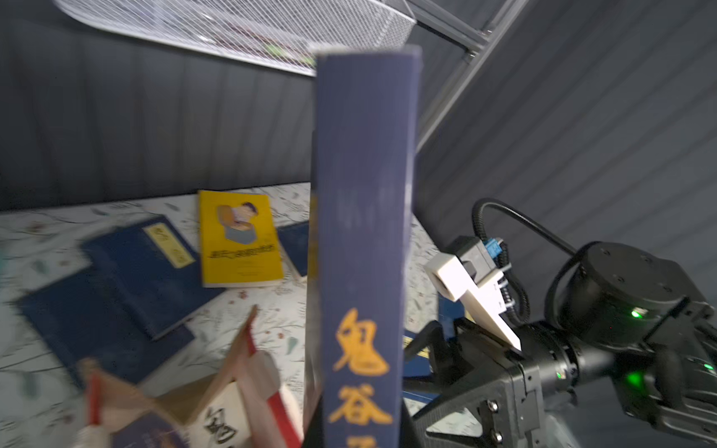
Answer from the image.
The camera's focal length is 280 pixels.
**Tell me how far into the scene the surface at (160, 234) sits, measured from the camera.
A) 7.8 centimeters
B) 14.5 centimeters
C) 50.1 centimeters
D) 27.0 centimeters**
C

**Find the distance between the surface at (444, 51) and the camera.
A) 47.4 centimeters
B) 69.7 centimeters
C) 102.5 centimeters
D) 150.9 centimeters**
B

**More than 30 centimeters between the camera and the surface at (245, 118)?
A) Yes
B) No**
A

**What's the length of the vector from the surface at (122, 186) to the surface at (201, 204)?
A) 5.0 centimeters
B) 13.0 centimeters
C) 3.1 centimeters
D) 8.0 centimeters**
B

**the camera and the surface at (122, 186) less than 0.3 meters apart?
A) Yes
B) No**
B

